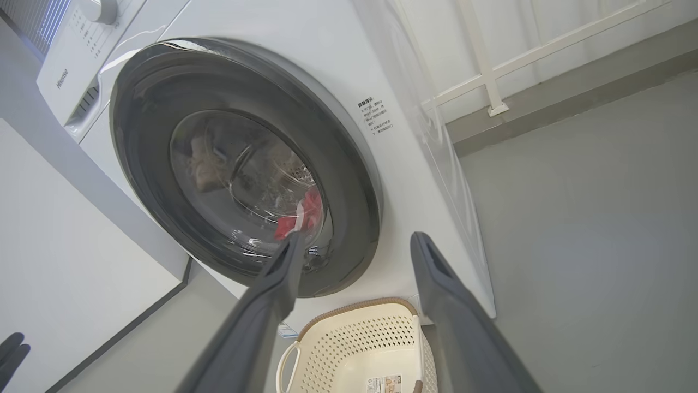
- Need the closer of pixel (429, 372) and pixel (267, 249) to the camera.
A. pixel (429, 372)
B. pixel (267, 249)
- A
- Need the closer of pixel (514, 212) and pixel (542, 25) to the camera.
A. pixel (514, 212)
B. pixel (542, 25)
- A
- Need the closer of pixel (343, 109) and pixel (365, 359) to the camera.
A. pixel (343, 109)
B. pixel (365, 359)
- A
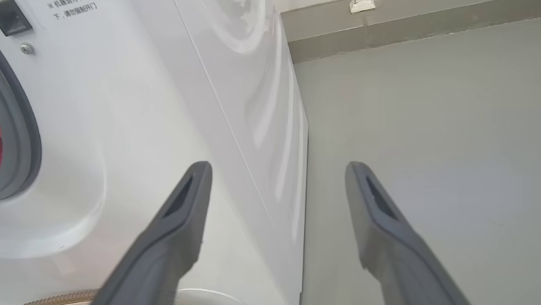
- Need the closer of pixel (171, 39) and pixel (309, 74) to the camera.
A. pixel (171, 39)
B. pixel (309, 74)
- A
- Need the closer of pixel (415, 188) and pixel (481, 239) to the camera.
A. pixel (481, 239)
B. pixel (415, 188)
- A
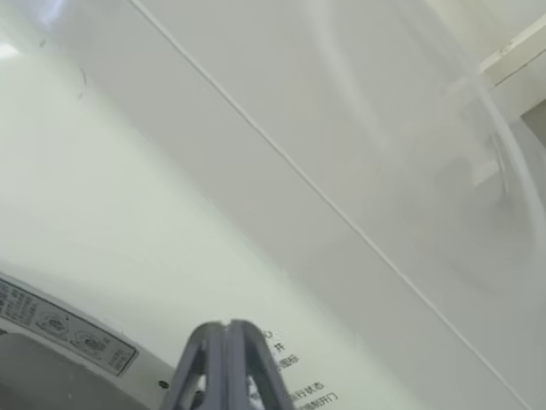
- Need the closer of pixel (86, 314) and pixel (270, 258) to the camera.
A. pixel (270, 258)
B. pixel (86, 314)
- A
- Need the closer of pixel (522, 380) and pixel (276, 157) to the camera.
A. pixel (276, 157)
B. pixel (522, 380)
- A
